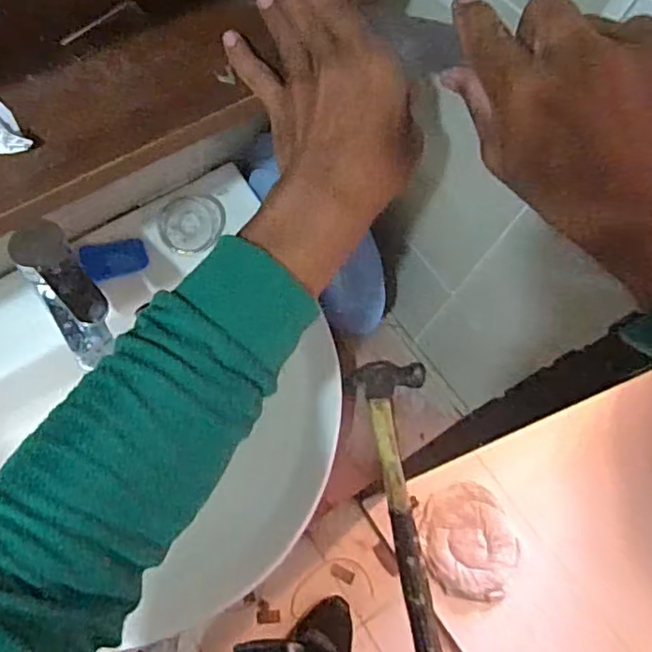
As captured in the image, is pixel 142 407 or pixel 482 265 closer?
pixel 142 407

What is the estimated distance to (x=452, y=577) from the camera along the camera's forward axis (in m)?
1.322

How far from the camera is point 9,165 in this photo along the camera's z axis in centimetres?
34.0

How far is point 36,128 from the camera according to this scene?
34.9 cm

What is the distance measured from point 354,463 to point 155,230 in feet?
1.101

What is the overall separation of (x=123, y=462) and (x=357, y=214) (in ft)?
0.557

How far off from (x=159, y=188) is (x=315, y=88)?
38.2 centimetres

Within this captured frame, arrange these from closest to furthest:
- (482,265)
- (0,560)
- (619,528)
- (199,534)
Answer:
(0,560)
(199,534)
(482,265)
(619,528)

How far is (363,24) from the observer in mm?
341

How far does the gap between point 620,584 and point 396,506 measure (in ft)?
2.782

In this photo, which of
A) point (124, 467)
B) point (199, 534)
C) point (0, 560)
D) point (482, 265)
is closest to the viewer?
point (0, 560)

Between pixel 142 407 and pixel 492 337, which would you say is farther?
pixel 492 337

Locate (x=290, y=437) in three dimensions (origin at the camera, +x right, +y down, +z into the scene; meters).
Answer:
(-0.040, 0.107, 0.650)

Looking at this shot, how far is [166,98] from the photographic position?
0.380 m

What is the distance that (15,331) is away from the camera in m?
0.604

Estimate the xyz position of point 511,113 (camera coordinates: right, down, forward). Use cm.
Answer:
(8.2, -9.7, 28.1)

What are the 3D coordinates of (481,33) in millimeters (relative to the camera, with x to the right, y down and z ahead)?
(78, -148, 305)

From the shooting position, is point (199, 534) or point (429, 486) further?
point (429, 486)

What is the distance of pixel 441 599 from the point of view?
1313 mm

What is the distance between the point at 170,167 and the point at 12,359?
270 mm

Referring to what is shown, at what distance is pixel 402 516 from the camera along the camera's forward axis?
2.271 ft

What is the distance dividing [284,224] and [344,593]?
1124mm

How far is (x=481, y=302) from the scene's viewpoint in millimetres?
749
